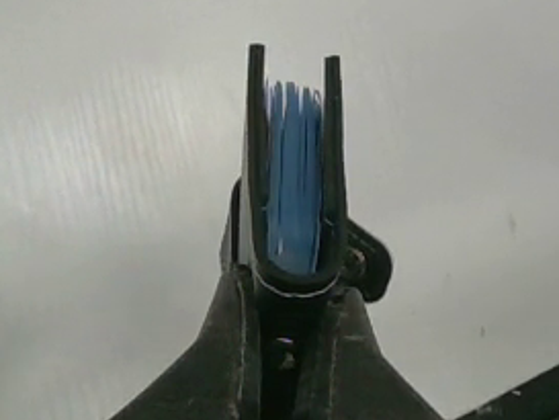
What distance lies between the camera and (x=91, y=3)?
0.340 meters

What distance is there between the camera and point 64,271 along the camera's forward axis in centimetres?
31.8

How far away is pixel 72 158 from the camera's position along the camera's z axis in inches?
12.87

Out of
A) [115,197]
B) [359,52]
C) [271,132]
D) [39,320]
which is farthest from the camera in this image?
[359,52]

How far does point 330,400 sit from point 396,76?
1.144 feet

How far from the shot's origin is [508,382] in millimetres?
430

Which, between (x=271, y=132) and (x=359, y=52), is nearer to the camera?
(x=271, y=132)

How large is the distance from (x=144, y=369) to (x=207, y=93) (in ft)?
0.404

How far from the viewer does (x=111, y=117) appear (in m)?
0.337

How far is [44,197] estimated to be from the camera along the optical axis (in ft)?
1.046

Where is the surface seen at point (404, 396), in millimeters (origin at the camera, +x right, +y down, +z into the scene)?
(14, 21, 90)

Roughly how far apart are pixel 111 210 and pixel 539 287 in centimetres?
25.4

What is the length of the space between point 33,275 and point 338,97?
0.193 metres

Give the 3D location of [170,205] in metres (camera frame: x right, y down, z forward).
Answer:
(-0.045, -0.002, 0.345)

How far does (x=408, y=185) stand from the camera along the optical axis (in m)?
0.414

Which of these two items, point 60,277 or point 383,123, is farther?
point 383,123

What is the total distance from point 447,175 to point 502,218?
0.150 ft

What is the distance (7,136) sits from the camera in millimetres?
315

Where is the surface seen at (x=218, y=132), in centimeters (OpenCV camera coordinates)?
(-2.7, -3.5, 36.2)

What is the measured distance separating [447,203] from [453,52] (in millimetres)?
88

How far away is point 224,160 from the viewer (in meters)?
0.361

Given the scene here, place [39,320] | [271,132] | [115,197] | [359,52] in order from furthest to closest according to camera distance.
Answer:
[359,52] > [115,197] > [39,320] > [271,132]

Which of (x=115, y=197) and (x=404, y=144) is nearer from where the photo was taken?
(x=115, y=197)
